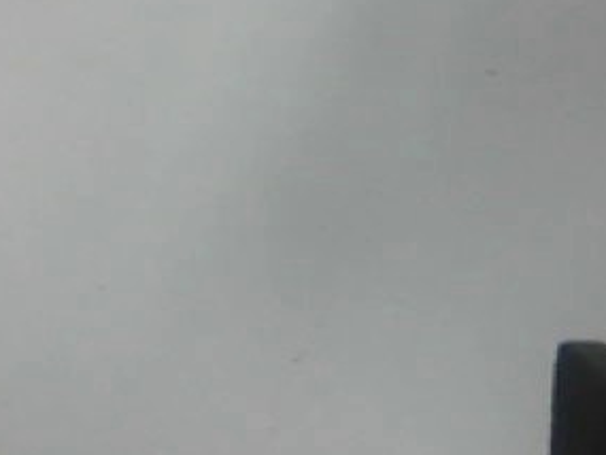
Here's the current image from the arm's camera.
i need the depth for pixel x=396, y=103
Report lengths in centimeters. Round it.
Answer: Maybe 29 cm.
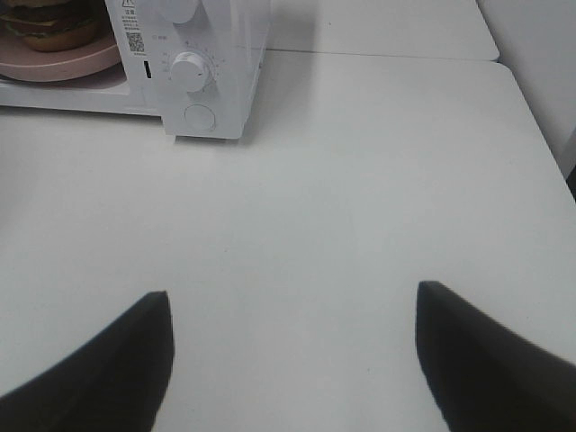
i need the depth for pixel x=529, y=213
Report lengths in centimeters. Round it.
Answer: Maybe 48 cm.
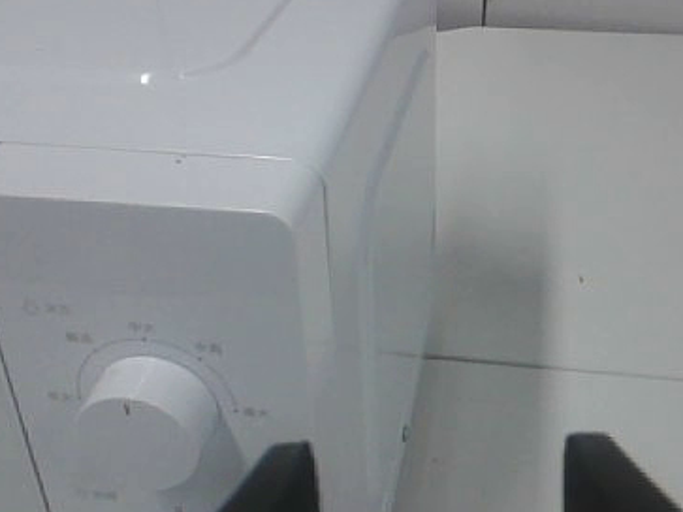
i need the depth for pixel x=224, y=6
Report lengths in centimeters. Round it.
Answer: Maybe 37 cm.
